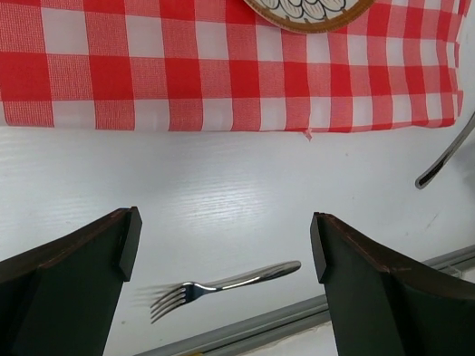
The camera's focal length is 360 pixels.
Is the fork seen at x=186, y=293 less than 64 cm away from the gripper tips or not? Reply YES or NO.
YES.

If the hand keeps moving straight where it points, how far until the fingertips are level with the silver utensil handle seen at x=270, y=273 (centimeters)? Just the number.
10.2

left/right distance from the fingertips to the silver utensil handle seen at x=270, y=273
(Unit: centimeters) Just the number. Count right as positive.
4.5

